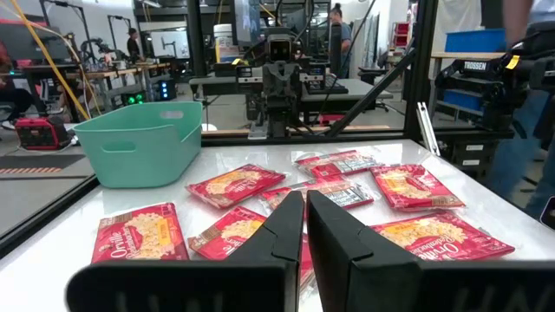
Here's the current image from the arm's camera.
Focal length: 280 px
Input: What lateral correction lines the TCP up with the red popcorn packet located at [140, 234]? Round it.
Output: 0.20 m left
Input: Is the target, the teal basket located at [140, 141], left or right of where the fingers are?
Output: left
Input: How much more must the gripper move forward for its fingers to be level with the red popcorn packet located at [140, 234]? Round it.
Output: 0.21 m
